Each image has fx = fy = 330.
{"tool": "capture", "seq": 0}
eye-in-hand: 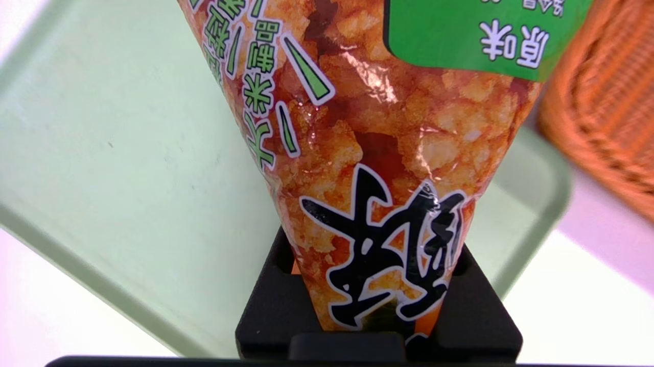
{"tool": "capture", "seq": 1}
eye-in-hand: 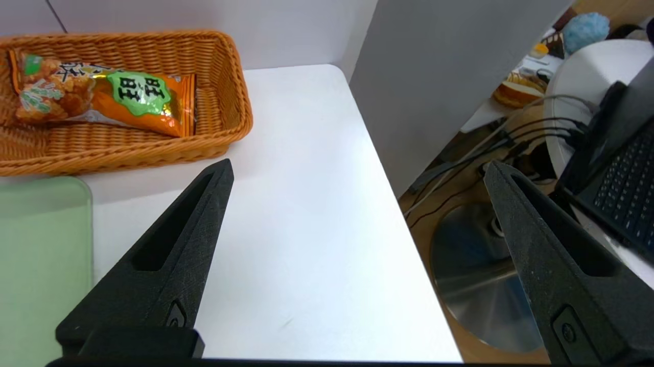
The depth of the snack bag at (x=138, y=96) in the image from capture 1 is 0.42 metres.
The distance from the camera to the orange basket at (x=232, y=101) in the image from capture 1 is 0.45 metres.
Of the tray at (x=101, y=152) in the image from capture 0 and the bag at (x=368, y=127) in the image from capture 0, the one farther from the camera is the tray.
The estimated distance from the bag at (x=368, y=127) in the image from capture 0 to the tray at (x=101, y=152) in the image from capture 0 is 0.25 metres.
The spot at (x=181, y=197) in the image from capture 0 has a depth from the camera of 0.24 metres.
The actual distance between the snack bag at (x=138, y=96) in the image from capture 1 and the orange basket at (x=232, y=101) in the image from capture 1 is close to 0.12 metres.
